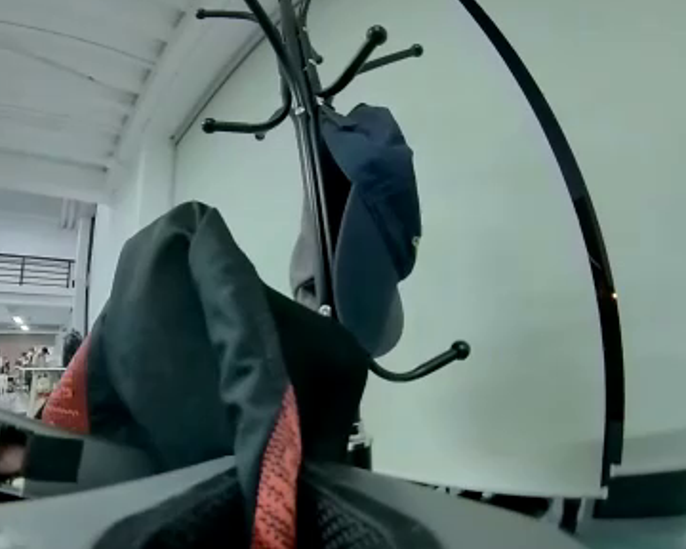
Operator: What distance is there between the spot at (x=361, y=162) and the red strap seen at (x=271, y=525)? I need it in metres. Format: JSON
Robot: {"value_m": 0.244}
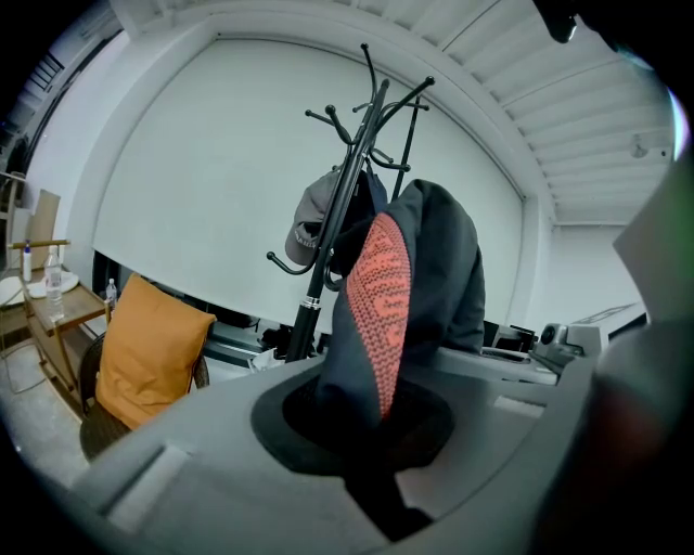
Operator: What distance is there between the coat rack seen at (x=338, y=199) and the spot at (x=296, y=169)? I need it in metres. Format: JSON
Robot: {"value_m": 0.495}
